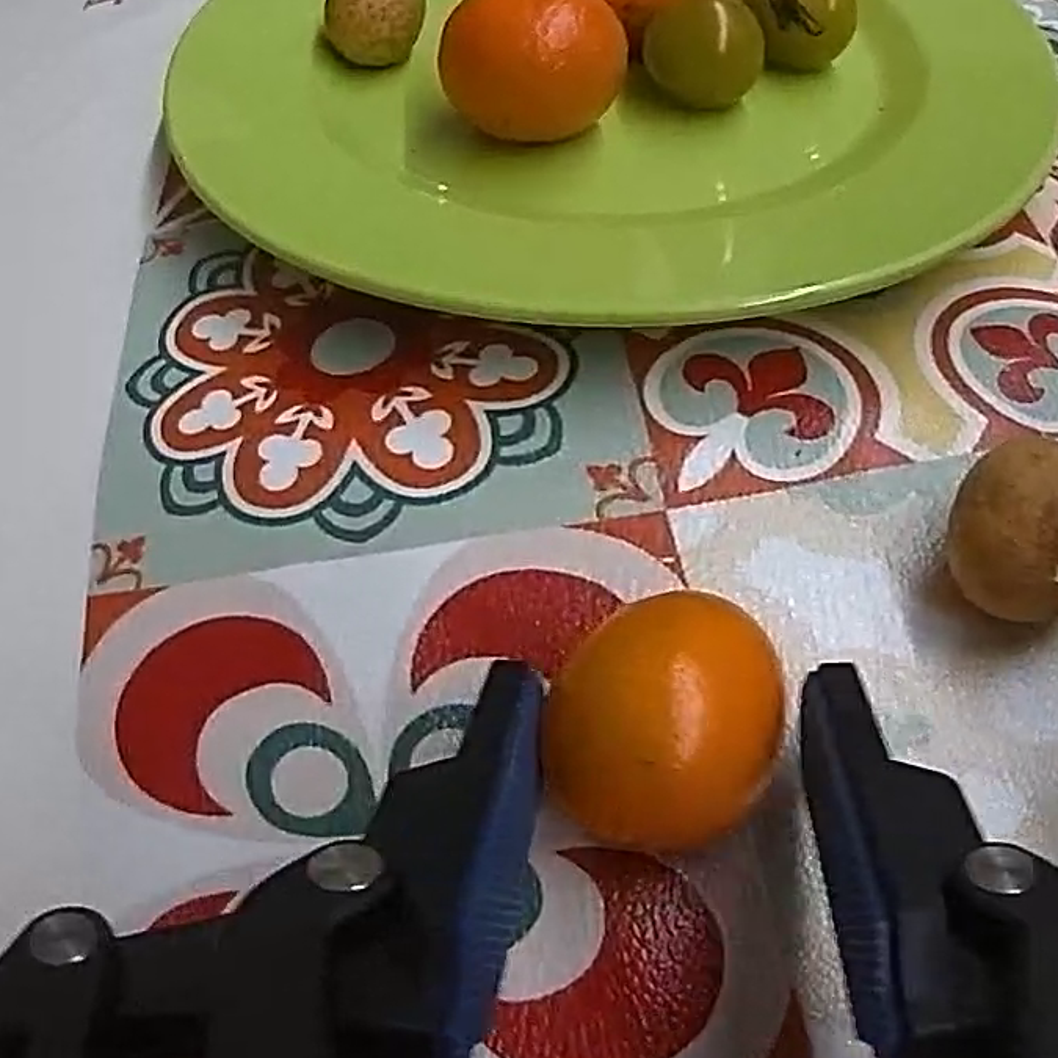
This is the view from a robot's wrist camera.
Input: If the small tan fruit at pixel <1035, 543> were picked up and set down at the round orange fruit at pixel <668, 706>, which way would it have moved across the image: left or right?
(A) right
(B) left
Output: (B) left
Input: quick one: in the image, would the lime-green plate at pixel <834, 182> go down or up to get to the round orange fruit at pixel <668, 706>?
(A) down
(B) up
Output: (A) down
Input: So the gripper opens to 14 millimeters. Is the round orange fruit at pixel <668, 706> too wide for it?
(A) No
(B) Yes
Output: (B) Yes
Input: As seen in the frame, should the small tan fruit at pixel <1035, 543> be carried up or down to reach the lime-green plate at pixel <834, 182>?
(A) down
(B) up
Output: (B) up
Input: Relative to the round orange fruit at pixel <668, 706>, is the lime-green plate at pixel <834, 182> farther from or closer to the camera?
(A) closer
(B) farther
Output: (B) farther
